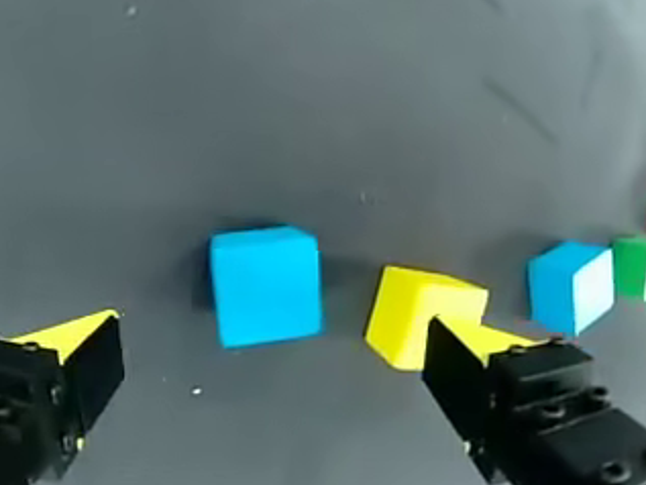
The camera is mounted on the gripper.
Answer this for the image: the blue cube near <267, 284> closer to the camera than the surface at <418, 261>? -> Yes
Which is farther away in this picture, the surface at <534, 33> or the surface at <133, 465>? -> The surface at <534, 33>
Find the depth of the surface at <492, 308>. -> Approx. 7.1 in
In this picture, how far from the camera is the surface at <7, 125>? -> Approx. 4.6 in
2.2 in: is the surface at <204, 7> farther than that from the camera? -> Yes
